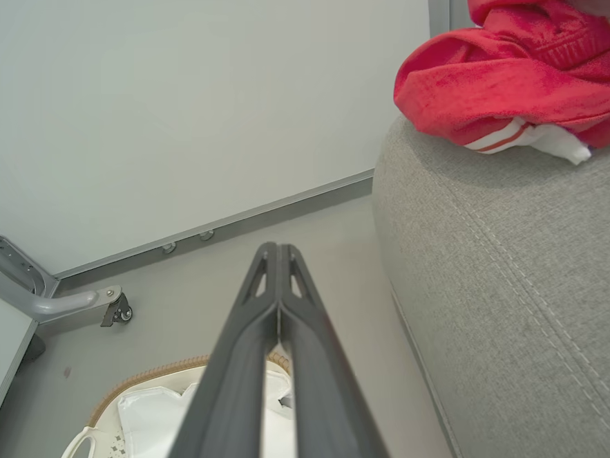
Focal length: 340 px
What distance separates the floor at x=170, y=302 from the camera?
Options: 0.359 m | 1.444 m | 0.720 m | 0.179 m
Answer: 0.720 m
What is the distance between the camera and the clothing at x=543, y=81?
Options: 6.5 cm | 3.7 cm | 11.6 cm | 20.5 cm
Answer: 20.5 cm
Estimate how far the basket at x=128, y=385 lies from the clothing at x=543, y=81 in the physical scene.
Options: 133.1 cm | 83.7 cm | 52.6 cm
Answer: 52.6 cm
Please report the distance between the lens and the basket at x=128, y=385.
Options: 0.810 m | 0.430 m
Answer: 0.430 m
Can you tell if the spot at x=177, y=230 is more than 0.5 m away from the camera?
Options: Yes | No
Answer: Yes
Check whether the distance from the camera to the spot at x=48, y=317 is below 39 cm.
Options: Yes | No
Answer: No
